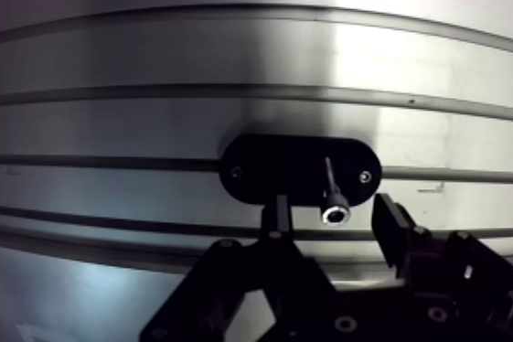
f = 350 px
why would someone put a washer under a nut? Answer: a washer spreads the load and helps protect the surface underneath.
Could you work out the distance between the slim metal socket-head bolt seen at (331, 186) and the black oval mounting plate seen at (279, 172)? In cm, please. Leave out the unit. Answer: 3.7
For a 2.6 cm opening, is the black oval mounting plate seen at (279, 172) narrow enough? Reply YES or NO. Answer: NO
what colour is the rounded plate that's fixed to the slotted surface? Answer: the rounded plate is black.
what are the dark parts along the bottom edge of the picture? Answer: the gripper's fingers
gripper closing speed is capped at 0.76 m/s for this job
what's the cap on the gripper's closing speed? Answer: 0.76 m/s
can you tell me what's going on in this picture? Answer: a dark gripper is reaching toward a bolt by a black rounded plate on a slotted metal surface.
